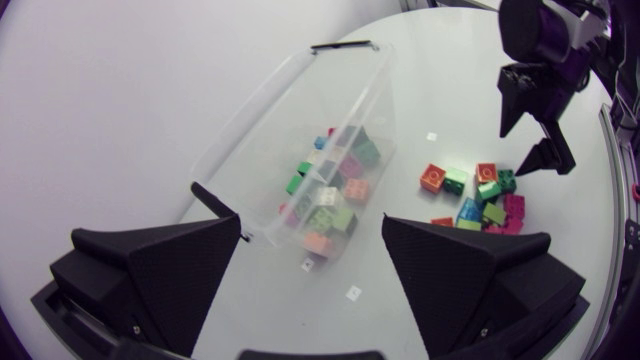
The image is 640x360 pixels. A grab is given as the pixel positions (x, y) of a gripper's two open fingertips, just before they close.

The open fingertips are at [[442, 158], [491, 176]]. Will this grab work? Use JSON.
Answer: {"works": false, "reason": "misses"}

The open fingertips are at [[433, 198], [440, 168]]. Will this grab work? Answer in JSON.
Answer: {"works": true}

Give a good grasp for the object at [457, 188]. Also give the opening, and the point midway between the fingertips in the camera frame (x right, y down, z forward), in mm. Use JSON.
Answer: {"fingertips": [[436, 207], [446, 162]], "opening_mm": 78, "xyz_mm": [192, 30, 290]}

